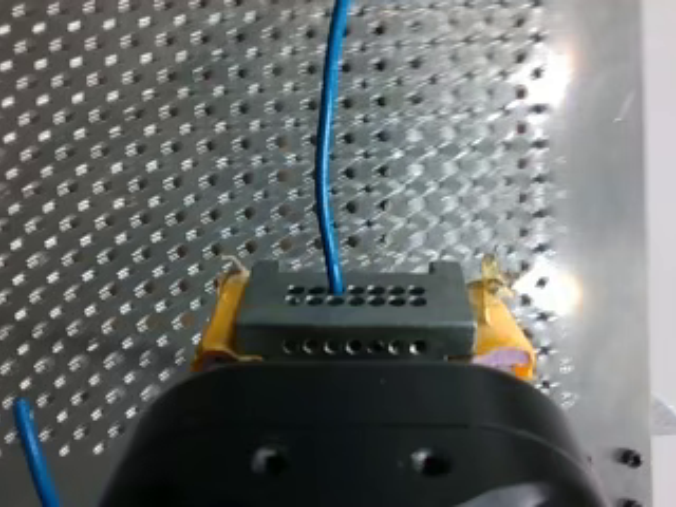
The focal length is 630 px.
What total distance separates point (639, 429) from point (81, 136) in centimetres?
36.7

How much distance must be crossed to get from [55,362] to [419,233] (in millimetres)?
223

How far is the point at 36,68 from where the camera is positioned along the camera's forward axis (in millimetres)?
366

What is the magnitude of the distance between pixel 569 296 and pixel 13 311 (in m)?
0.322

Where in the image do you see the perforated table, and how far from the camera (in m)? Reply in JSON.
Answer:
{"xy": [66, 159], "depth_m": 0.367}

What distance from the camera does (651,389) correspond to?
38.2 cm

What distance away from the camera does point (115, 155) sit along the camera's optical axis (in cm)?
36.7

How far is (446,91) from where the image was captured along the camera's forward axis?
1.195 feet

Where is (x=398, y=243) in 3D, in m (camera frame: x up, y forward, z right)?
(0.006, 0.367, 0.035)

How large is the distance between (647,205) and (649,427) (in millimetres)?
130

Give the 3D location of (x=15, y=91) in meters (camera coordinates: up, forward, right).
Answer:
(0.092, 0.367, -0.183)

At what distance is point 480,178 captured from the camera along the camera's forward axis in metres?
0.365

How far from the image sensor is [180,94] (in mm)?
367

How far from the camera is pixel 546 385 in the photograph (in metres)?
0.368

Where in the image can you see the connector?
(351, 309)

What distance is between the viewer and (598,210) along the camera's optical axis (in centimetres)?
36.5

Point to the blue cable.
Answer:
(326, 136)
